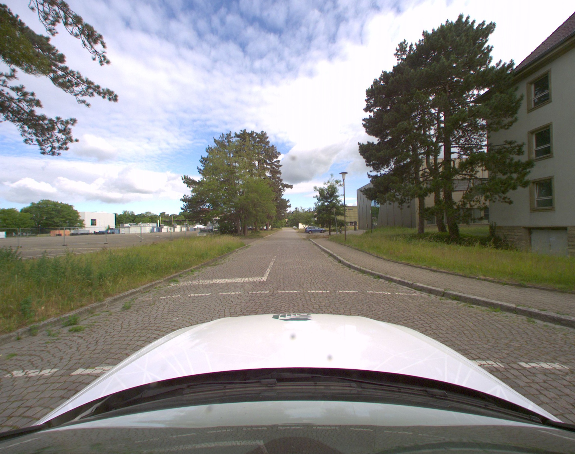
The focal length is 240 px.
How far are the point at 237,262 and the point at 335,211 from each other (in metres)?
19.1

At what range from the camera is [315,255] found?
1266 centimetres

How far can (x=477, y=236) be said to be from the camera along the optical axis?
20006mm

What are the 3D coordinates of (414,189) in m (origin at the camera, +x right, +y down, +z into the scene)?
(8.30, -2.42, 15.32)

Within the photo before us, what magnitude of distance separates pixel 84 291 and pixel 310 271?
5.93 m

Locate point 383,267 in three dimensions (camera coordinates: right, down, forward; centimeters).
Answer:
(331, 139, 812)

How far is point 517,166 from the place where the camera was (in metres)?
14.4

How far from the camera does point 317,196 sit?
101 ft

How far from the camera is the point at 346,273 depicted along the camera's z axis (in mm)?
7890

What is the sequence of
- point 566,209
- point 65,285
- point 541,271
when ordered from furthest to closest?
point 566,209, point 541,271, point 65,285

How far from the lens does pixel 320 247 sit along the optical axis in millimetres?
17492

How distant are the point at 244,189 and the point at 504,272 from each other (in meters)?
32.3

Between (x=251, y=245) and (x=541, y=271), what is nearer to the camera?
(x=541, y=271)

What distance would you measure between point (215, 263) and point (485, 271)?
1028 centimetres

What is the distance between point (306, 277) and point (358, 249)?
7.18 m

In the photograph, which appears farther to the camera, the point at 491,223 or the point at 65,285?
the point at 491,223

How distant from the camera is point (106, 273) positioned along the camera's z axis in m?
5.49

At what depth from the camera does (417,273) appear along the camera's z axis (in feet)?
23.4

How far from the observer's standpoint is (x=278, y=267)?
8.89 metres

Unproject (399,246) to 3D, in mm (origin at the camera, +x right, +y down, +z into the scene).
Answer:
(4754, 840, 10048)

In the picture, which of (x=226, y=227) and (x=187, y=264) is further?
(x=226, y=227)

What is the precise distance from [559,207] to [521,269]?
14.4m

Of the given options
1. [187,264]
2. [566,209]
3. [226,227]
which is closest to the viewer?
[187,264]
